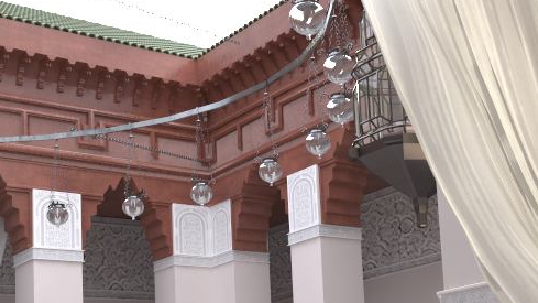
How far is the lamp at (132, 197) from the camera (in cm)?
366.4
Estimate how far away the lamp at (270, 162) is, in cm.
329.2
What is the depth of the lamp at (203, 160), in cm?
353.8
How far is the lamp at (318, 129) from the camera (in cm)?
300.5
